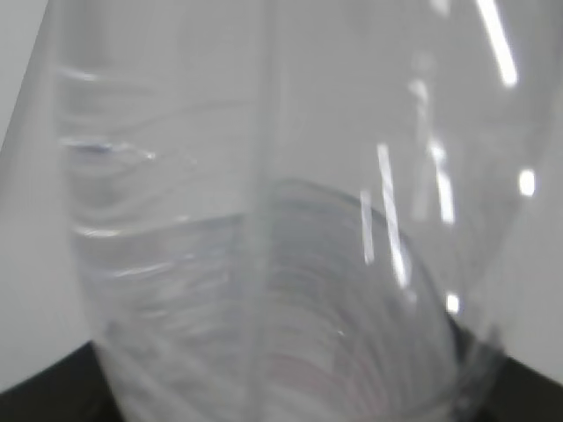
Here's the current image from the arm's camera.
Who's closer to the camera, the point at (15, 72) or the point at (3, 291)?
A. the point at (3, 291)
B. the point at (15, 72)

A.

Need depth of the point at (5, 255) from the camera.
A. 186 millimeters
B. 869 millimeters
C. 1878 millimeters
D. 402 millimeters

D.

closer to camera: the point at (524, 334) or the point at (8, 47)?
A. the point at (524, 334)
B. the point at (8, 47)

A.

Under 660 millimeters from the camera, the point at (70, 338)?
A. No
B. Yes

B.

